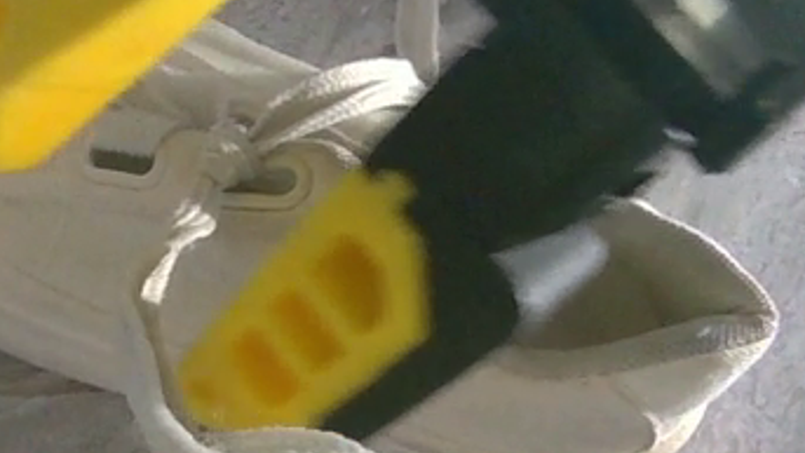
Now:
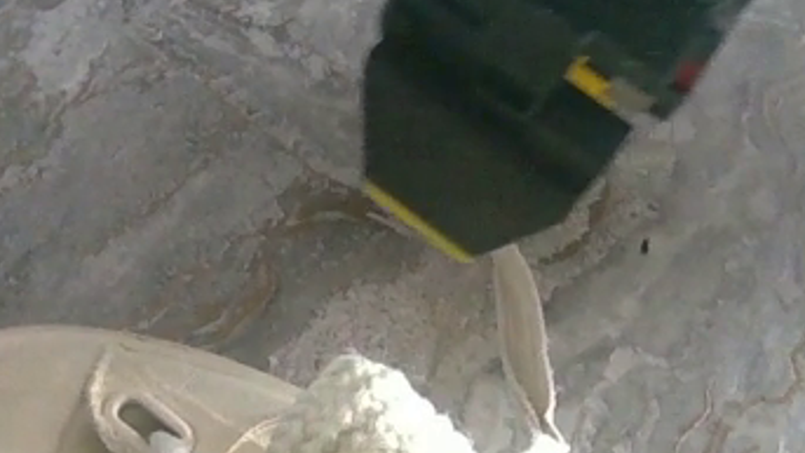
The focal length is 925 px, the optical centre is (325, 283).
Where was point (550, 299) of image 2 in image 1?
[446, 2]
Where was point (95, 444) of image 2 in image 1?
hidden
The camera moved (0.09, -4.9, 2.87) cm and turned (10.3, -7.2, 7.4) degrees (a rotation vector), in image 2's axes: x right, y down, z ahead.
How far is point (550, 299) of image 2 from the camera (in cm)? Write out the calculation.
Match in image 1: (446, 2)
Lens distortion: small
Corrected for the turn = (446, 2) rotated by (-10.3, 7.2, -7.4) degrees = (533, 151)
Parallax in y = 151 - 299 = -148 px
Pixels from centre = 151 - 283 = -132 px
Depth = (focal length × move down - pixels from centre × move ahead) / parallax = (925 × (-4.9) - (-132) × 2.87) / (-148) = (-4532.5 - (-378.84)) / (-148) = -4153.66 / (-148) = 28.1 cm
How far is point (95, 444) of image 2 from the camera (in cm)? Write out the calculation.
Match in image 1: hidden, so can't triangulate
Depth ≈ 21.0 cm
